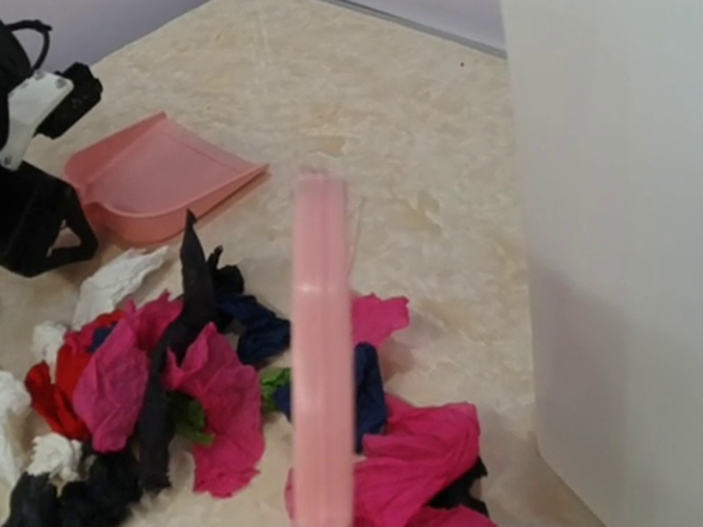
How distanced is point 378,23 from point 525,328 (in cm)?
42.1

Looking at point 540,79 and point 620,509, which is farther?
point 620,509

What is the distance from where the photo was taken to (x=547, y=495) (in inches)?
13.79

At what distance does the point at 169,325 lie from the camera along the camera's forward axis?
0.385m

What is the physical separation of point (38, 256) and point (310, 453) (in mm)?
379

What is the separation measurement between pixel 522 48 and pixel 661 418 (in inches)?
5.39

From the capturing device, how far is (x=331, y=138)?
589 millimetres

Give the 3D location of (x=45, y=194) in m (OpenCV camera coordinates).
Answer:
(-0.191, -0.044, 0.425)

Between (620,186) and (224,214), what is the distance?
1.257 ft

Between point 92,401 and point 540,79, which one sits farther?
point 92,401

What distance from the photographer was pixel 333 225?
5.17 inches

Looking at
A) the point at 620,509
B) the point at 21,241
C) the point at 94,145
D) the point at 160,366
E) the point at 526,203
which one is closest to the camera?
the point at 526,203

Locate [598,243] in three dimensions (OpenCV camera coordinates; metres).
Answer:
(0.077, -0.006, 0.219)

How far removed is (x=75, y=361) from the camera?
1.366ft

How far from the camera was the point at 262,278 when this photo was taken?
482 mm

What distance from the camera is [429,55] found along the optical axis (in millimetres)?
668

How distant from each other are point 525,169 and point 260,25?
577 mm

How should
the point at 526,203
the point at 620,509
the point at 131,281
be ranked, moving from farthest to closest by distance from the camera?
the point at 131,281 > the point at 620,509 > the point at 526,203

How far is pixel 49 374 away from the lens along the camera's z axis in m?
0.419

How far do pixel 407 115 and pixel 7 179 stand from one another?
326 millimetres

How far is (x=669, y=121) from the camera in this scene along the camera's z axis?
0.527 ft

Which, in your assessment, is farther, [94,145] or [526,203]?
[94,145]

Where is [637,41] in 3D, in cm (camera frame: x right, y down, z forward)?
(6.5, -5.0, 15.4)
